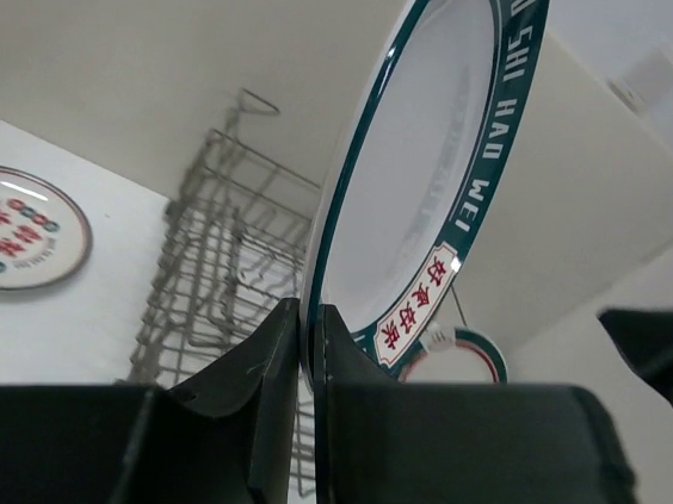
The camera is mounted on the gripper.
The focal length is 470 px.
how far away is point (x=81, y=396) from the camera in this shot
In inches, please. The camera is 1.3 inches from point (x=81, y=396).
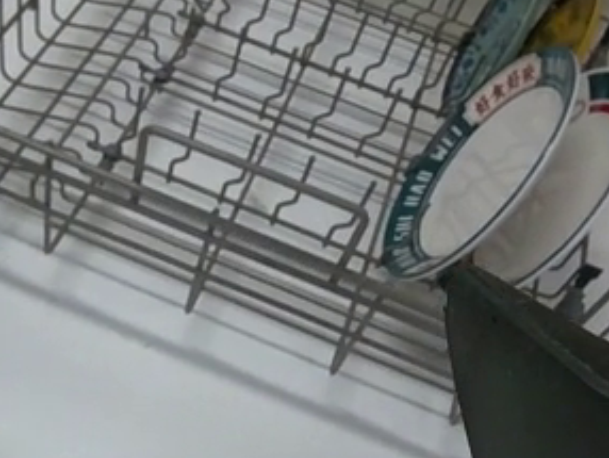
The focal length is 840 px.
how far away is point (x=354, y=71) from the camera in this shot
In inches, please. The camera is 31.7 inches from point (x=354, y=71).
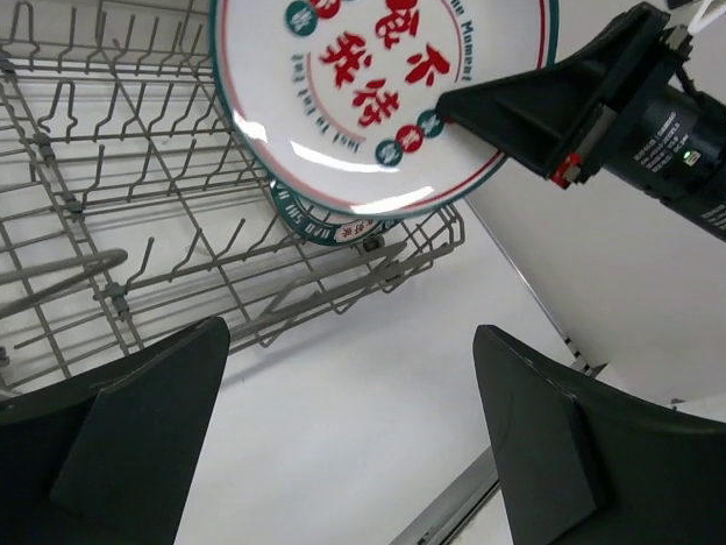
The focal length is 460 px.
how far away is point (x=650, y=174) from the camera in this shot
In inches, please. The camera is 10.5 inches from point (x=650, y=174).
